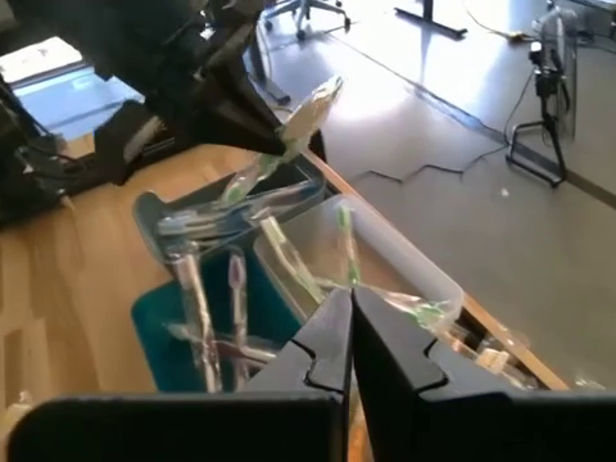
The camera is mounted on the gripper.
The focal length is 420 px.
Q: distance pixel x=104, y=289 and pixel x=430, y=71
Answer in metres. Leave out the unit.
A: 2.536
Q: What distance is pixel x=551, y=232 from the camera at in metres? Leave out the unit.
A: 1.549
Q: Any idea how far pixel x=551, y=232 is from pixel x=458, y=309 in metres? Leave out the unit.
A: 1.447
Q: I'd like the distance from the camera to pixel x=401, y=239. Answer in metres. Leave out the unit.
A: 0.407
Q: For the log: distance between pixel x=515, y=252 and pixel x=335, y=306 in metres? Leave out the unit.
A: 1.613
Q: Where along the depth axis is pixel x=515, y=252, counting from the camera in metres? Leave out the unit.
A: 1.512
